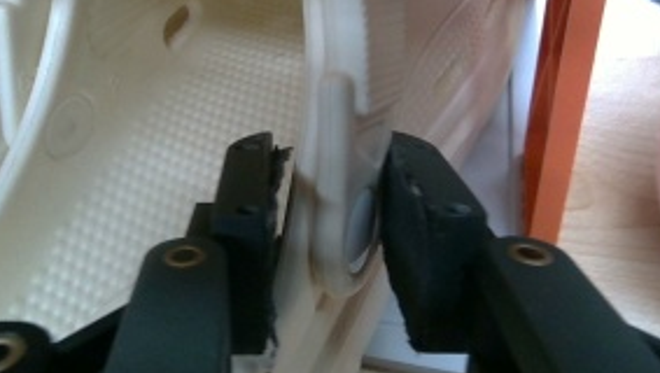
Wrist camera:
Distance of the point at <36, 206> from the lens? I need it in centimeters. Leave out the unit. 12
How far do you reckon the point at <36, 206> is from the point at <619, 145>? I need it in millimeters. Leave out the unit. 173
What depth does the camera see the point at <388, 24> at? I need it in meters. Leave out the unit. 0.08
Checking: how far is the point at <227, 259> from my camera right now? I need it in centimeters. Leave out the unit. 7
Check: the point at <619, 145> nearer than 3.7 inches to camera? no
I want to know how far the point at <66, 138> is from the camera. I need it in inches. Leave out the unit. 5
